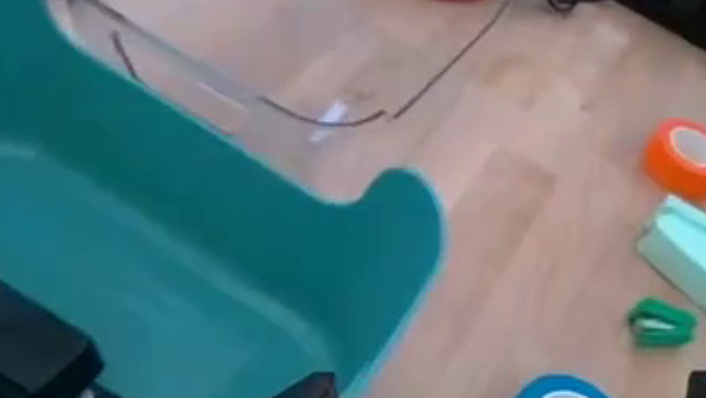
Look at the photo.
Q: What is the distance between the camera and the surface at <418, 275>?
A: 257 millimetres or so.
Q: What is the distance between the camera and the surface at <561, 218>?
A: 450 millimetres or so.
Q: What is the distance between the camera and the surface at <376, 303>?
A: 297 millimetres or so.
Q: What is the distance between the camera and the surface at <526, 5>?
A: 623 millimetres or so.
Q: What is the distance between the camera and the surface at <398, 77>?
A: 515 millimetres or so.
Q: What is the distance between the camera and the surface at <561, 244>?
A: 433 millimetres or so.
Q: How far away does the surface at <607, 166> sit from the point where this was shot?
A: Depth: 495 millimetres.
